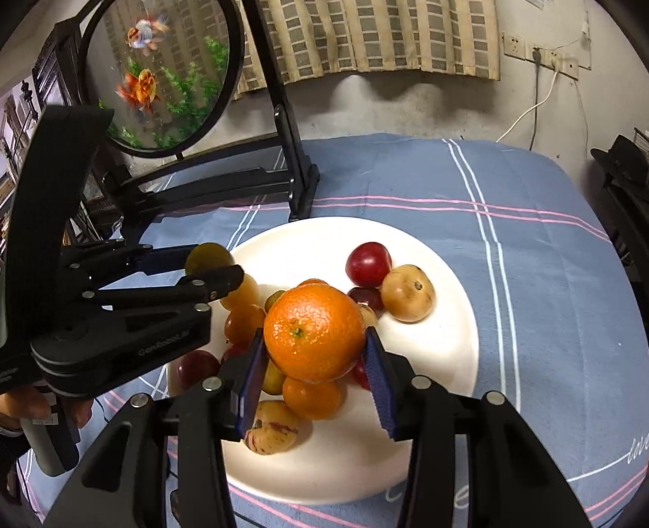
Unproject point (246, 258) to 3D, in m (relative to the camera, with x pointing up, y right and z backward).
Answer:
(0.006, -0.082, -0.265)

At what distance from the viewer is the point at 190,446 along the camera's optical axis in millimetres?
44

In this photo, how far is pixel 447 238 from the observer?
24.4 cm

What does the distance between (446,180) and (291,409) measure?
1.041ft

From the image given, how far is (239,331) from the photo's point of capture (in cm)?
19.6

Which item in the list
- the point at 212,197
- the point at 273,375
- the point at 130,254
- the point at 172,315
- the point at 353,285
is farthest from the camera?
the point at 212,197

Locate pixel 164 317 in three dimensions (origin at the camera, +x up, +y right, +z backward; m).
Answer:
(-0.022, -0.067, -0.091)

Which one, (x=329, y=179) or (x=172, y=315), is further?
(x=329, y=179)

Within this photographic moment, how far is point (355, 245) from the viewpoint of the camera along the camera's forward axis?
253 mm

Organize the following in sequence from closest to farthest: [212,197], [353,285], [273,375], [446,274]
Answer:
1. [273,375]
2. [446,274]
3. [353,285]
4. [212,197]

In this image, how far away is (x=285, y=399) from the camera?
0.153 metres

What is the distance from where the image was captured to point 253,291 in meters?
0.232

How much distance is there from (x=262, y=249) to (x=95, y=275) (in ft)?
0.576

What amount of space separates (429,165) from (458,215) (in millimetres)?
116

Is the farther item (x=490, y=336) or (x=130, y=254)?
(x=490, y=336)

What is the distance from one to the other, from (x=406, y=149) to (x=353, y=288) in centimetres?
28.2

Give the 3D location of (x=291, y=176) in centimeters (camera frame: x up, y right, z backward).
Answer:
(10.8, -4.0, -30.5)

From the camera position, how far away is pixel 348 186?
0.342 m

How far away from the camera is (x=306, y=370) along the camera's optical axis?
0.315ft

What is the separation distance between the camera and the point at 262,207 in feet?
1.217

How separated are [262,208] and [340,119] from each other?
0.688m

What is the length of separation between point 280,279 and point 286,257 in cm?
2.5

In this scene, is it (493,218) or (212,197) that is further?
(212,197)
